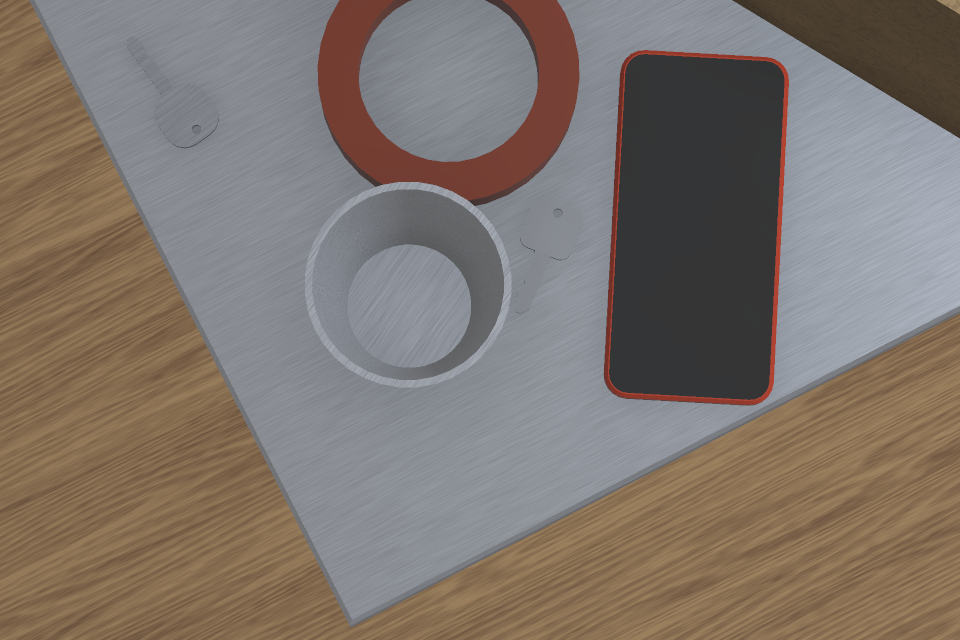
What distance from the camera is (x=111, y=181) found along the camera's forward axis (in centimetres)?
257.0

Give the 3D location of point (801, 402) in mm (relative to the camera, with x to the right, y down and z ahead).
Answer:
(190, 49, 2561)

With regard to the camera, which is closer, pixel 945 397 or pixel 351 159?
pixel 351 159

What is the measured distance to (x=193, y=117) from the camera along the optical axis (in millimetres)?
1834

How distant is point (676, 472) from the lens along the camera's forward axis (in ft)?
8.388

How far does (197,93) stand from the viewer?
1.835m

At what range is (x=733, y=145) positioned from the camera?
1.830 m

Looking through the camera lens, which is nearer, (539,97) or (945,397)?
(539,97)

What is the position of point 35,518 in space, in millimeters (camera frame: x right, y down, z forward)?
(-262, 117, 2550)

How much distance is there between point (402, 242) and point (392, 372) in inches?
2.87

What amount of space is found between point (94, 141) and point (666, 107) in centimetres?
80.3

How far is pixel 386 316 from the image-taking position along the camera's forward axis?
1.825 m

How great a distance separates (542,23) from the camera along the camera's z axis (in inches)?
71.57

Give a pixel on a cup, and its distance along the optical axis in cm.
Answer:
(408, 284), 182.7 cm

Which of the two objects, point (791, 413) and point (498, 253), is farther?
point (791, 413)

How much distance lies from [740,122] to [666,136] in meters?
0.032

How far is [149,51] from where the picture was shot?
1.839 meters

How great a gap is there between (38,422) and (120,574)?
4.02 inches
